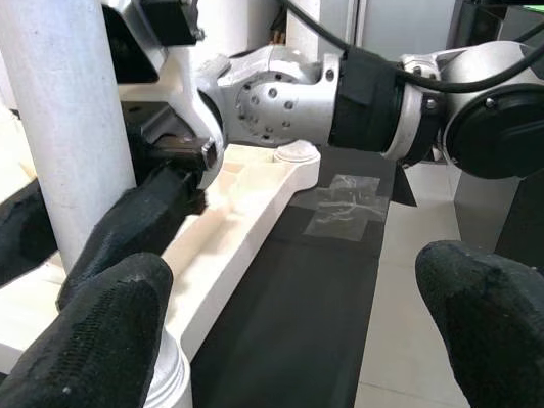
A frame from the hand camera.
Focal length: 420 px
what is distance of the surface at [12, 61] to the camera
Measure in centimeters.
12.7 centimeters or so.
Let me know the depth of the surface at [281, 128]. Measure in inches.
The surface at [281, 128] sits about 10.3 inches away.
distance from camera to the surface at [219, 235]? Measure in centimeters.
37.1 centimeters from the camera.
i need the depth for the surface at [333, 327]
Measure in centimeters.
Estimated at 32.0 centimeters.
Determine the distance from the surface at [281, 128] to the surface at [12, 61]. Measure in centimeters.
roughly 16.0 centimeters
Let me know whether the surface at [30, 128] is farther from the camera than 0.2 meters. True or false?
False.
